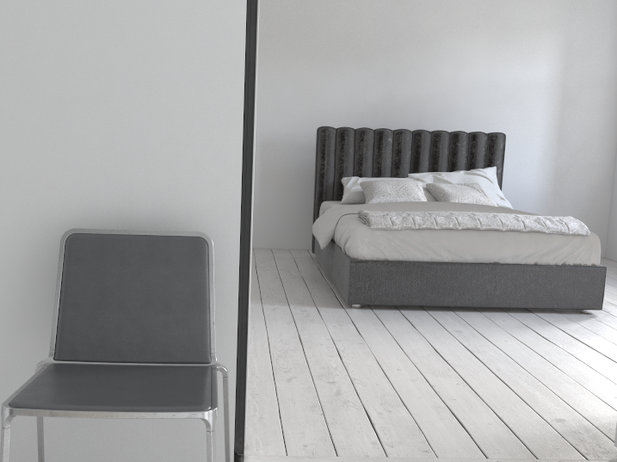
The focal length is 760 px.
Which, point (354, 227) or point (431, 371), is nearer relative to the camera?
point (431, 371)

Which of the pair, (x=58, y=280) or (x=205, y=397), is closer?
(x=205, y=397)

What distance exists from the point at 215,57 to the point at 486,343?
258 cm

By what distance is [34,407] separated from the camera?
1642 mm

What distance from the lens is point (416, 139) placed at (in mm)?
6786

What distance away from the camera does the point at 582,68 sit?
7362 millimetres

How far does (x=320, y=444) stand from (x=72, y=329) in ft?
3.43

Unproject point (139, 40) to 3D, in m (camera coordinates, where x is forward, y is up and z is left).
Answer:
(2.14, 0.53, 0.47)

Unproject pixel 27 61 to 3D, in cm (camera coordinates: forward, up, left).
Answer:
(212, 47, 79)

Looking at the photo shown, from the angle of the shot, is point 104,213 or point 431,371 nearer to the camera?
point 104,213

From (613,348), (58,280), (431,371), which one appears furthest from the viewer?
(613,348)

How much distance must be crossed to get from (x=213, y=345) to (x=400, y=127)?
546cm

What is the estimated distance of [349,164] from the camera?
6755 millimetres

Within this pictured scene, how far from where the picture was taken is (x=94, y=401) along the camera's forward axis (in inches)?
66.8

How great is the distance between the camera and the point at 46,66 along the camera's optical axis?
2.12 metres

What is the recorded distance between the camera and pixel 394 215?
494 centimetres

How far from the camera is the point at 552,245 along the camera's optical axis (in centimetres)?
489

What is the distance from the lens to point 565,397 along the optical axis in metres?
3.32

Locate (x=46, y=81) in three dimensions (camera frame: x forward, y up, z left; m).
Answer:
(2.13, 0.42, 0.74)

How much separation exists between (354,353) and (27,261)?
2.03 m

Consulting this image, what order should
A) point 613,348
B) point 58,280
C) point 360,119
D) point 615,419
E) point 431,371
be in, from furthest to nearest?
point 360,119 → point 613,348 → point 431,371 → point 615,419 → point 58,280

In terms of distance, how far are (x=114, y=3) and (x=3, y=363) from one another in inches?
43.1

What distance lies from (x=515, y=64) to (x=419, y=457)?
5463 millimetres
